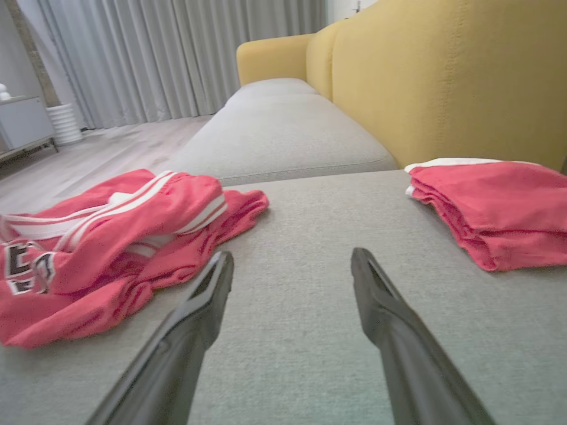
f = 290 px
What's farther from the viewpoint: point <478, 308> or point <399, 222>?
Answer: point <399, 222>
Can you tell how far point <476, 376> is from the camera? Measure in m.
Answer: 0.159 m
how far is it point <471, 219> to point <401, 205>
Measure in m.
Answer: 0.096 m
Please tell me the depth of point <18, 52> as seen from the camera. Measure in m.
Answer: 2.753 m
What is the distance between the camera and point <277, 368>? Measure in m.
Answer: 0.175 m
Who's closer to the camera, point <401, 205> or point <471, 219>?
Answer: point <471, 219>
